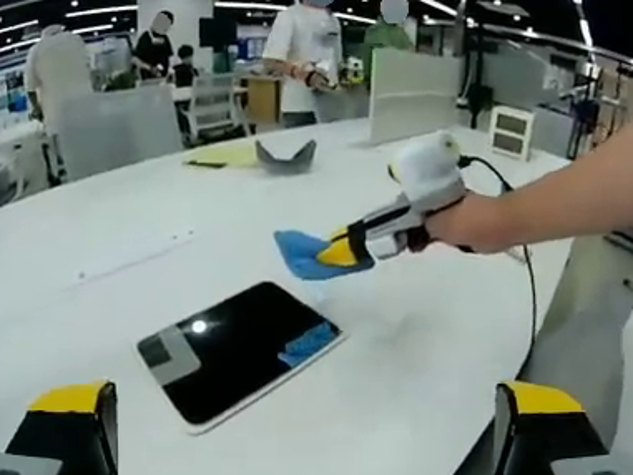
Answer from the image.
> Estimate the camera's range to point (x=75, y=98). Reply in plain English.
It's roughly 0.927 m from the lens.
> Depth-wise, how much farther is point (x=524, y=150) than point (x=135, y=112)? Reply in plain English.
Close to 0.166 m.
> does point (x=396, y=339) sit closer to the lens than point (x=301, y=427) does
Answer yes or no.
no
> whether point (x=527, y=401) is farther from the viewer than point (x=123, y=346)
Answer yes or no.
no
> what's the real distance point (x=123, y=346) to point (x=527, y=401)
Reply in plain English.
It's about 0.461 m.
